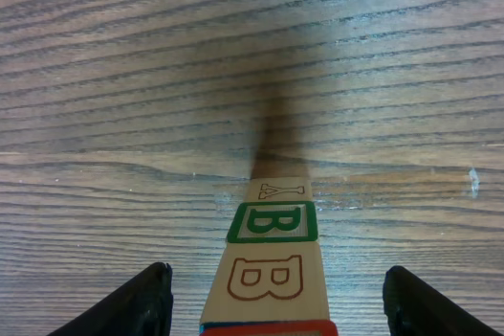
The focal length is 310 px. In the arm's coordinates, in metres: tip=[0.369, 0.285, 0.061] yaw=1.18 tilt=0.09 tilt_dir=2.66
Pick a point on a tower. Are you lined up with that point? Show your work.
Tower: pixel (271, 265)
Where the gripper would land: (285, 193)
Gap right in the image ≈ -0.004 m
Gap up in the image ≈ 0.011 m, after correcting for the viewing angle (in raw pixels, the point is below the landing spot)
Image right, in the arm's axes = (cos(yaw), sin(yaw)) = (cos(1.18), sin(1.18)) = (0.381, 0.925)
Image up, in the arm's axes = (-sin(yaw), cos(yaw)) = (-0.925, 0.381)
Move = gap right × image right + gap up × image up = -0.004 × (0.381, 0.925) + 0.011 × (-0.925, 0.381) = (-0.012, 0.000) m
Goal = tip + move = (0.369, 0.285) + (-0.012, 0.000) = (0.357, 0.285) m
Distance to move = √((-0.012)² + 0.000²) = 0.012 m
Lined up (within 0.02 m)? 0.012 < 0.02, so yes
